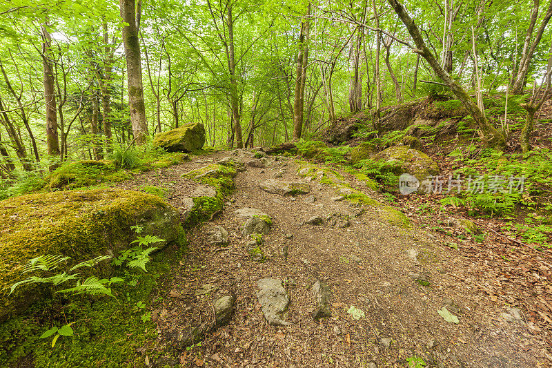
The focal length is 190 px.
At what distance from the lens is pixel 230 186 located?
5.14 meters

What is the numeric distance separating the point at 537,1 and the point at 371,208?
8.13 meters

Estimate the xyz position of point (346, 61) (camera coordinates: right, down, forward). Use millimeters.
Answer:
(5616, -9794, 15352)

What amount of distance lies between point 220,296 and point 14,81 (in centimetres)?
1556

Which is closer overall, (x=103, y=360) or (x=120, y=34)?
(x=103, y=360)

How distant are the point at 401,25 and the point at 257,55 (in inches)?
393

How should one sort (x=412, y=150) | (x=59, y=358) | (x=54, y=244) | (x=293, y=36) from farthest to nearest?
(x=293, y=36) > (x=412, y=150) > (x=54, y=244) > (x=59, y=358)

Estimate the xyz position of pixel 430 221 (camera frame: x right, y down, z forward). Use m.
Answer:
(3.75, 0.90, 4.64)

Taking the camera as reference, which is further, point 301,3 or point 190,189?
point 301,3

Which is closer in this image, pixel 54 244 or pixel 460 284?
pixel 54 244

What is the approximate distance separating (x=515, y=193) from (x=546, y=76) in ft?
10.3

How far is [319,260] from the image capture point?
320 cm

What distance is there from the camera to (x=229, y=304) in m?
2.19

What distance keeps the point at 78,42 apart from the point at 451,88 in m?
12.2

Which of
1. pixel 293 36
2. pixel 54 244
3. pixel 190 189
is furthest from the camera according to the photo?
pixel 293 36

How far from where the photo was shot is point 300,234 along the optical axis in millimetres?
3838

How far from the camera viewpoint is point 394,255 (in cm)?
349

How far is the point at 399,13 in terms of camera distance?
4.86 metres

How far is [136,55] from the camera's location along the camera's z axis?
646cm

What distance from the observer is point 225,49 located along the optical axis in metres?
13.1

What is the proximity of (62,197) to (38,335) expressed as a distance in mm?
1887

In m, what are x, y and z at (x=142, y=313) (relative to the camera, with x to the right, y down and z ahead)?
(-1.30, 1.26, 1.87)

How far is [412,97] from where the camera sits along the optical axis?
13.2 meters
